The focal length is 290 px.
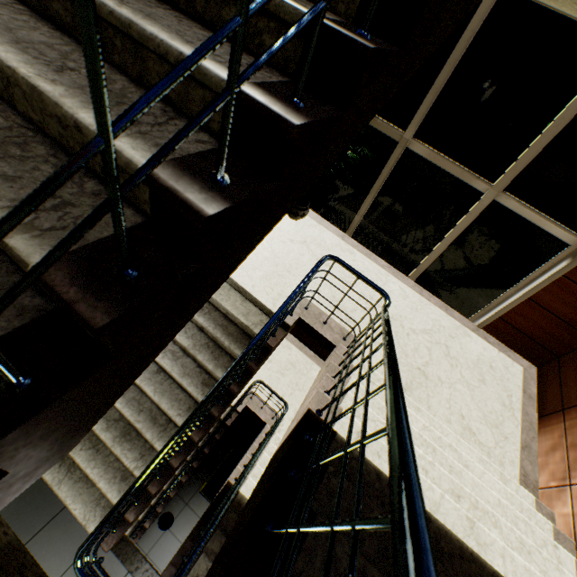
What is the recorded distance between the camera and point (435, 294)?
5082mm

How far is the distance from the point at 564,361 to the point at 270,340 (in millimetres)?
4256

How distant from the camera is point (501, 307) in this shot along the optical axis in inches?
173

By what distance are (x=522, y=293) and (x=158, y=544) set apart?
799cm

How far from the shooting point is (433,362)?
396 centimetres

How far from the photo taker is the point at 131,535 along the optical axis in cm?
493

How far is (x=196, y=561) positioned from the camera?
343cm

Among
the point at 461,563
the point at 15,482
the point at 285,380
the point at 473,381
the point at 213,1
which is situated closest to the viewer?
the point at 15,482

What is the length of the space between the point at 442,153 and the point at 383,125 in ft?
3.02

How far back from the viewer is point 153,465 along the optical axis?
8.40ft

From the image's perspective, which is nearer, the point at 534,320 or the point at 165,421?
the point at 165,421

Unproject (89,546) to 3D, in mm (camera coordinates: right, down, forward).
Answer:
(-1779, 2312, 2582)

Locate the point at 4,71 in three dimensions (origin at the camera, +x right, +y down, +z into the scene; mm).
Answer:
(-833, -635, 845)

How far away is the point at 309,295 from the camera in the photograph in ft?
13.3

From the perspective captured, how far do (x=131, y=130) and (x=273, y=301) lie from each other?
3.03m

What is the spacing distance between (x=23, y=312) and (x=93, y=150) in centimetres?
55

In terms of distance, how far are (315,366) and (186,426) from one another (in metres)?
5.08

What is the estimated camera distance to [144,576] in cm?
312

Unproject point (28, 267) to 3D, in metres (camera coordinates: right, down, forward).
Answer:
(-0.59, -0.05, 0.66)

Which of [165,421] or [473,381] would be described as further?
[473,381]

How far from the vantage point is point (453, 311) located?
4824 millimetres

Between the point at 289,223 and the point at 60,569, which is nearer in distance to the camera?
the point at 60,569

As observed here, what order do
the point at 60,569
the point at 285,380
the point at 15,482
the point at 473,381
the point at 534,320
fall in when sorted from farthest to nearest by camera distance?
the point at 285,380, the point at 534,320, the point at 473,381, the point at 60,569, the point at 15,482
